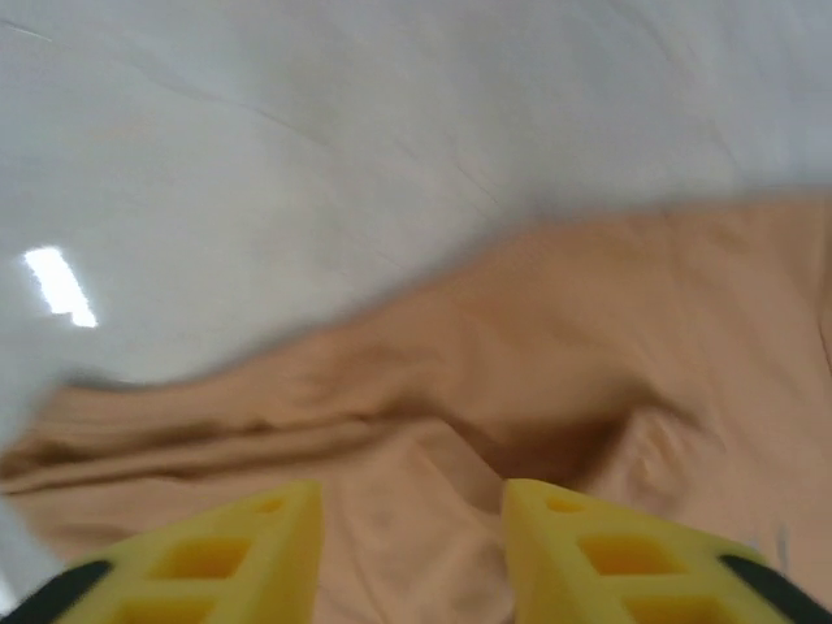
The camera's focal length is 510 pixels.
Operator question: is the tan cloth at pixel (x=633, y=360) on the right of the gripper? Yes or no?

Yes

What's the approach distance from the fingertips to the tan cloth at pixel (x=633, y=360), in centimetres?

10.6 centimetres

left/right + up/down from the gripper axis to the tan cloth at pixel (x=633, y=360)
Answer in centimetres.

9.0 centimetres right / 3.4 centimetres down

